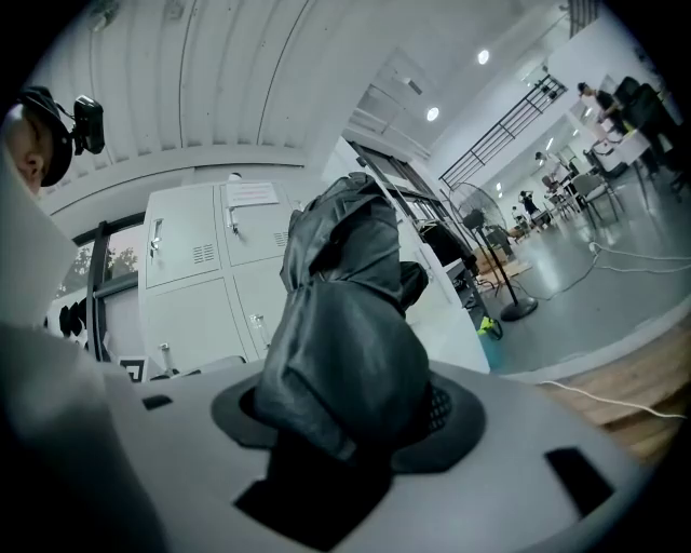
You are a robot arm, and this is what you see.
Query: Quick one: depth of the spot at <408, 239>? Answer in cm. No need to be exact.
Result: 65 centimetres
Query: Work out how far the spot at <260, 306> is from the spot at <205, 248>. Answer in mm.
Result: 277 millimetres
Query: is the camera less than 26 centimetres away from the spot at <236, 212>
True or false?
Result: false
